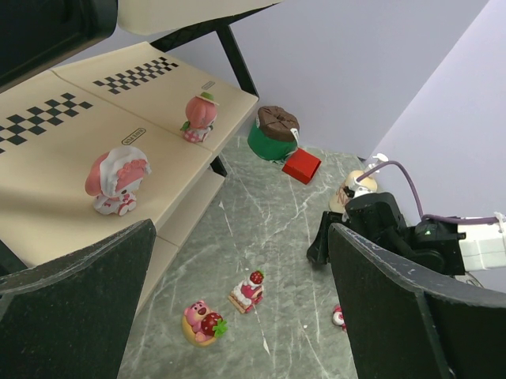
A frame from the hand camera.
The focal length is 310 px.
Query: Looking at the image, is the round pink yellow-topped toy at column 202, row 324 situated on the gripper's left or right?
Result: Left.
Query: i need the depth for the round pink yellow-topped toy at column 202, row 324
Result: Approximately 0.428 m.
